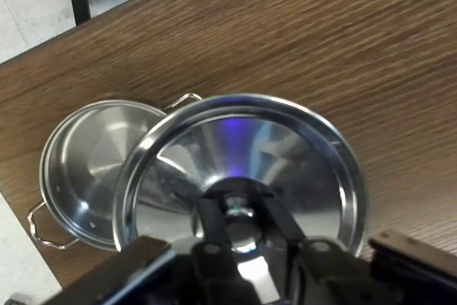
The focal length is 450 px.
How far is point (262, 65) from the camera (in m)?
0.27
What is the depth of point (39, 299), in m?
1.22
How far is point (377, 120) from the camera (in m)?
0.29
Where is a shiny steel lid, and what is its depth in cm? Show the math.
Location: (239, 135)
Opposite edges: (122, 170), (362, 175)
Apparent size = sqrt((362 - 122)^2 + (175 - 170)^2) = 240 px
Physical size ≈ 9.4 cm
Distance = focal length * physical size / apparent size = 450 * 9.4 / 240 = 17.6 cm
